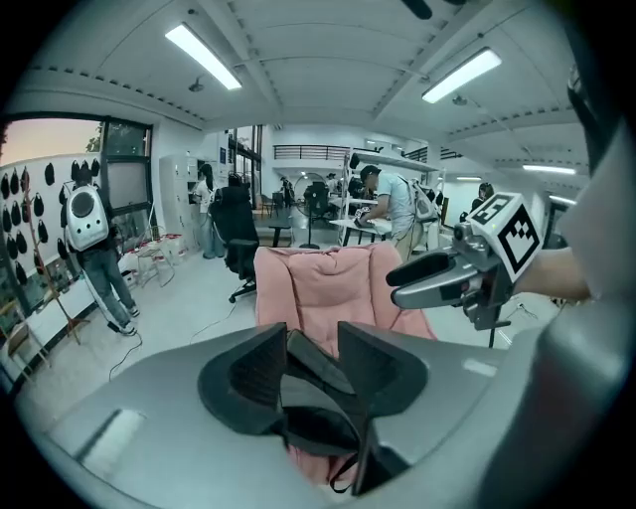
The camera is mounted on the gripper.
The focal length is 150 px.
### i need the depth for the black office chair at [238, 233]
4.5 ft

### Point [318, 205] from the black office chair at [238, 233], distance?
9.5 ft

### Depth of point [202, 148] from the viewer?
8.9 ft

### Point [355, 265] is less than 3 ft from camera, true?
yes

